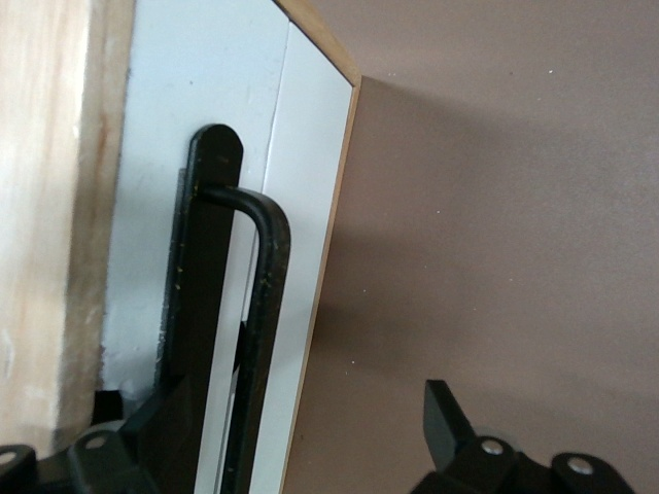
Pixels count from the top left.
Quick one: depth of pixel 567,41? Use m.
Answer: Pixel 567,41 has a depth from the camera of 0.237 m.
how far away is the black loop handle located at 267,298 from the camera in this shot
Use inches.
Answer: The z-distance from the camera to the black loop handle located at 267,298 is 5.2 in.
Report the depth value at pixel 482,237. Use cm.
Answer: Seen from the camera, pixel 482,237 lies at a depth of 26.2 cm.
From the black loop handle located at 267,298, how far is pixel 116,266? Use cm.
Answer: Taking depth into account, the black loop handle located at 267,298 and pixel 116,266 are 4.6 cm apart.
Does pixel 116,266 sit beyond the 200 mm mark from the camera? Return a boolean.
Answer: false
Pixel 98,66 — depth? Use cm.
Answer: Looking through the camera, pixel 98,66 is about 9.7 cm away.
